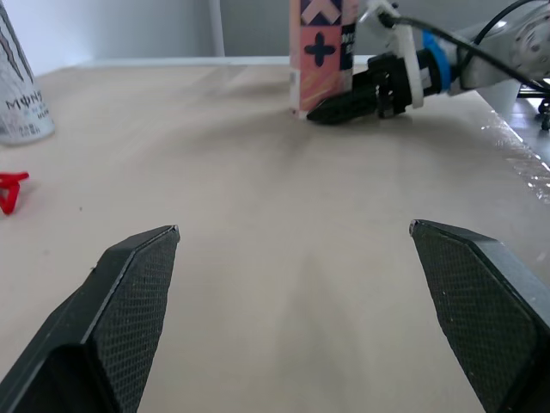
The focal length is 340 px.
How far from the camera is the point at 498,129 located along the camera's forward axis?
1.137ft

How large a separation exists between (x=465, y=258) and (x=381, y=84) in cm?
30.4

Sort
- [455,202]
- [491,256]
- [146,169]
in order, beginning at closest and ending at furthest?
1. [491,256]
2. [455,202]
3. [146,169]

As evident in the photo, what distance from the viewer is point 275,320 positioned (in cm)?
15.7

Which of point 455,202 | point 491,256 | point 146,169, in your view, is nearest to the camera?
point 491,256

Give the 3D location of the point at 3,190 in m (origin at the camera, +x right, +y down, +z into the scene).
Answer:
(-0.199, -0.012, 0.244)

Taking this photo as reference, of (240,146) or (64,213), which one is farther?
(240,146)

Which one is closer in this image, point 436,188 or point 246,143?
point 436,188

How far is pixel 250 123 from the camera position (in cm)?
38.7

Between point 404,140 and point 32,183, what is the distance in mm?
342

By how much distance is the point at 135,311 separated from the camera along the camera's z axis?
7.0 cm

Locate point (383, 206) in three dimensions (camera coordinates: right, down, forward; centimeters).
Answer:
(7.5, 0.0, 23.5)

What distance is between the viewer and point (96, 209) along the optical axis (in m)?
0.249

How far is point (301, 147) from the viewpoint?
32.5 centimetres

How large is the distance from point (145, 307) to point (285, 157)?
24.5 centimetres

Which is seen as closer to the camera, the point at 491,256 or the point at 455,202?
the point at 491,256

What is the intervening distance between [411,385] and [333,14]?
308mm

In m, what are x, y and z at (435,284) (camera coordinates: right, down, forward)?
(0.043, 0.021, 0.089)

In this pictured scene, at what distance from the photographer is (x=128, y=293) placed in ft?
0.221

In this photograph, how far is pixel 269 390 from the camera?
5.09 inches

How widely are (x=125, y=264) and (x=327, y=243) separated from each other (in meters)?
0.148

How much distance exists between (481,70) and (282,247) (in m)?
0.275

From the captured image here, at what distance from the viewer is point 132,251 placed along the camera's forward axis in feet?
0.244
